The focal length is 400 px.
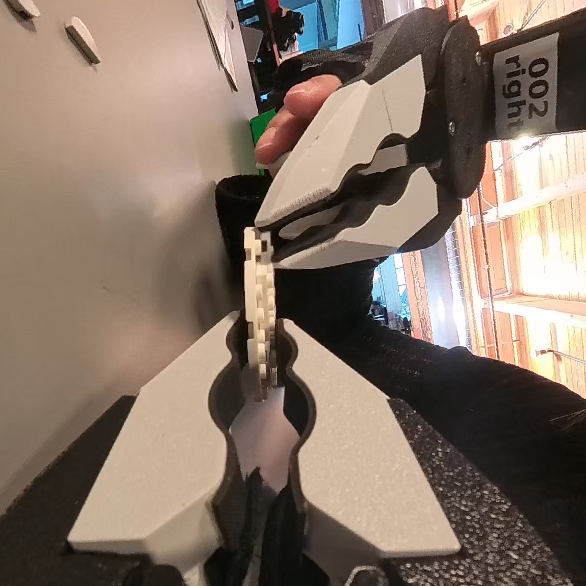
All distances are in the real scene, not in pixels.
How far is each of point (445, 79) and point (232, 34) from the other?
57.6 centimetres

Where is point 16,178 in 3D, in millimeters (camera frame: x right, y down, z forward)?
(-69, -27, 100)

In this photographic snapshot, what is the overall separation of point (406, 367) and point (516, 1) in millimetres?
6218

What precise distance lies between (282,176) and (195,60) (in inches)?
10.59

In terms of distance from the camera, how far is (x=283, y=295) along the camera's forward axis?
34.3 cm

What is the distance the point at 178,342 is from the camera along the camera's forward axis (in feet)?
0.568

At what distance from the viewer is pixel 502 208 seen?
17.318 feet

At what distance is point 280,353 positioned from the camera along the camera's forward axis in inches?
4.73

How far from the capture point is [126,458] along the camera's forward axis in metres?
0.071

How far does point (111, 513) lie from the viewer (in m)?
0.060

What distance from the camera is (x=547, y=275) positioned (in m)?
5.123

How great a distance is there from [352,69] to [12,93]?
0.453 feet

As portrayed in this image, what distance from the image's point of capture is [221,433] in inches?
3.12

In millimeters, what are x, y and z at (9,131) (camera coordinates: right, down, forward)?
(-72, -39, 102)

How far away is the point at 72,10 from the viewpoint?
15.6 cm

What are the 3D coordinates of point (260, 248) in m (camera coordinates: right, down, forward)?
(-0.011, -0.012, 0.129)
